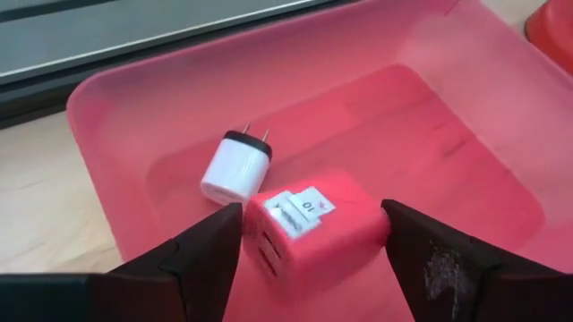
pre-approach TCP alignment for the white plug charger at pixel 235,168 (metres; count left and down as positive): (0.038, -0.002)
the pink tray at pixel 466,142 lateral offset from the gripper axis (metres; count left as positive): -0.131
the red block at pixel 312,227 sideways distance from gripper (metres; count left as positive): 0.003
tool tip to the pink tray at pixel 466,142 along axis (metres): 0.126
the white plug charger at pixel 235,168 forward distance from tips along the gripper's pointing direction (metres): 0.042
